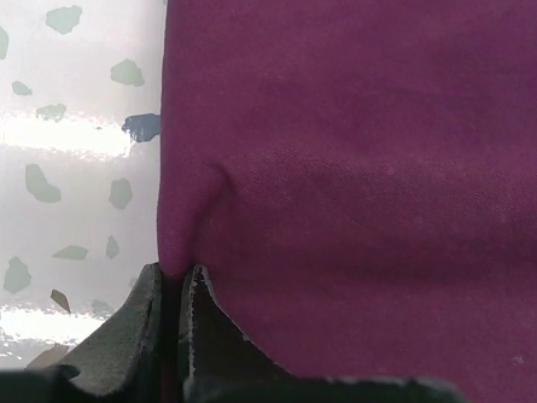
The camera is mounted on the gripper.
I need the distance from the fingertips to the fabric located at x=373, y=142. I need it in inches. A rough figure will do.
approximately 3 inches

